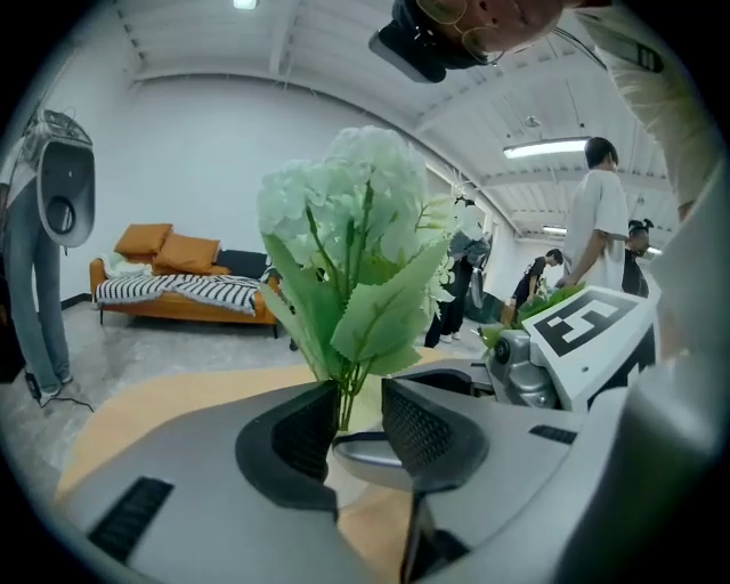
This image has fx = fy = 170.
Of pixel (502, 238) and pixel (492, 195), the more distant from the viewpoint is pixel (502, 238).
Between pixel (441, 427) and pixel (230, 313), the lens is nearest to pixel (441, 427).
In this image, the depth of pixel (413, 143) is roughly 2.02 m.
